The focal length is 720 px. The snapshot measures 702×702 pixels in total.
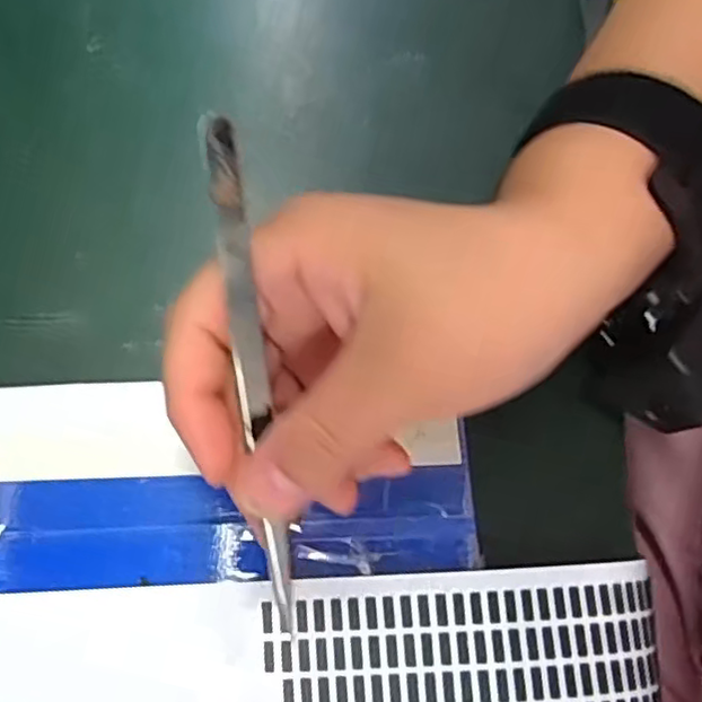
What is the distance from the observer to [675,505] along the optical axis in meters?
0.329

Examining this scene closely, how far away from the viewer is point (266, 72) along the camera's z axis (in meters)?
0.280

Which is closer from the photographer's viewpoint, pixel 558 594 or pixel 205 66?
pixel 558 594

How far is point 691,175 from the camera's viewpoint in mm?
199

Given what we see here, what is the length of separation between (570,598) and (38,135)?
242 millimetres

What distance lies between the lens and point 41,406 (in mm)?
224

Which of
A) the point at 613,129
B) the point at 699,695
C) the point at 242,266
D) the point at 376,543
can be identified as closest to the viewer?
the point at 242,266

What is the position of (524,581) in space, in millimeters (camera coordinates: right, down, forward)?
(51, 70, 222)

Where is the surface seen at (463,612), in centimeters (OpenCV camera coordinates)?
(3.3, 7.8, 21.7)

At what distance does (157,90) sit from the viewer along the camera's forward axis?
27.0 cm

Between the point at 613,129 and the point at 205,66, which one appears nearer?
the point at 613,129

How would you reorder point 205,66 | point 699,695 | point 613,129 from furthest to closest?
point 699,695 → point 205,66 → point 613,129

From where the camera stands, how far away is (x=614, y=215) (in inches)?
7.48

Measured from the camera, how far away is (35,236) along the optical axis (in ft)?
0.811

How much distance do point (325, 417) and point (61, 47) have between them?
204mm

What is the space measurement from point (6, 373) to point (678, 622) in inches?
11.29

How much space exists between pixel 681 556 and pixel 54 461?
0.858 feet

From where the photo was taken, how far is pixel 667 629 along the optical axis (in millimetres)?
318

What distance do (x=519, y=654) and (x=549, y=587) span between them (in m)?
0.022

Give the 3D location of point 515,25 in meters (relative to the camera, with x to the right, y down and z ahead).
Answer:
(0.062, -0.126, 0.296)

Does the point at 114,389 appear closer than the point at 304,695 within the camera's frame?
No

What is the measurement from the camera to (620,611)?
22.9cm

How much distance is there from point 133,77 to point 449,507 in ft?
0.645
